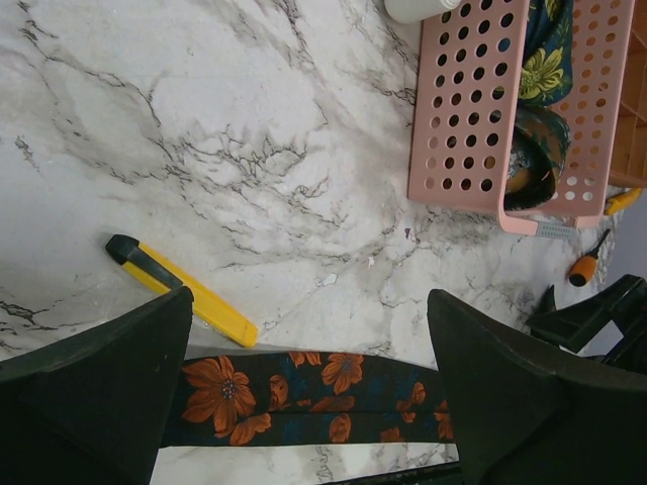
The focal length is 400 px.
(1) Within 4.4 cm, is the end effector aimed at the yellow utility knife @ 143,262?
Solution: no
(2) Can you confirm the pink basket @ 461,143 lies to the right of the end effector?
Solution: yes
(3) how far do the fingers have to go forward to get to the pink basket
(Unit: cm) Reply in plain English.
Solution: That'd be 15.1 cm.
